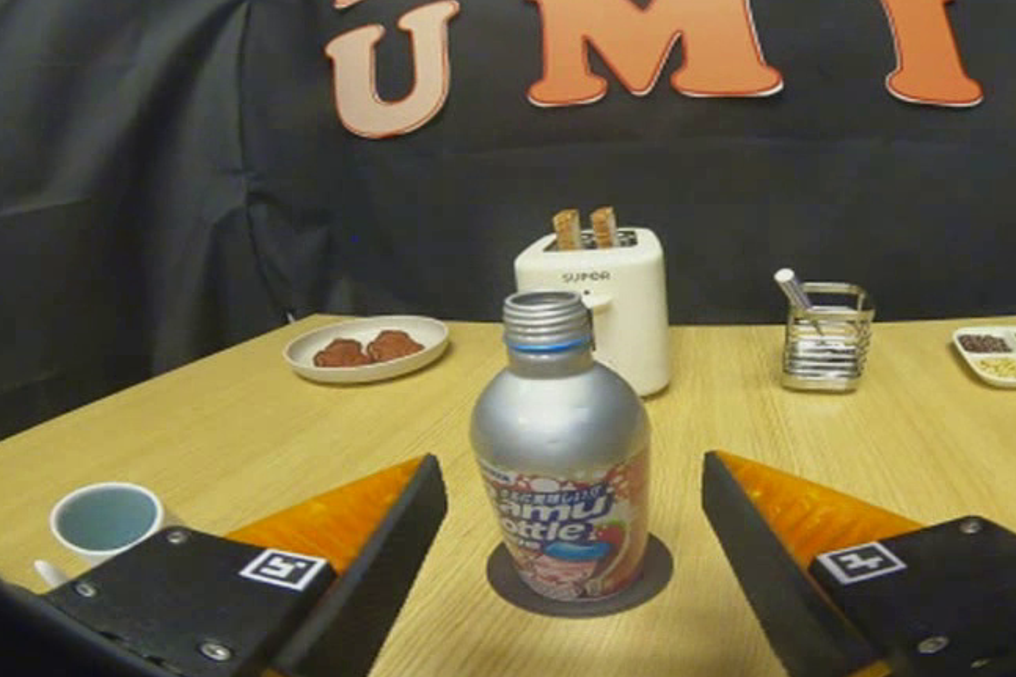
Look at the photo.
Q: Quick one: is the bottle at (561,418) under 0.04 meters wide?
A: no
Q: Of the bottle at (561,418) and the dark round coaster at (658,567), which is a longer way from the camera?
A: dark round coaster
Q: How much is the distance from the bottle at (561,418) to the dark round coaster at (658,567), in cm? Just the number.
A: 13.9
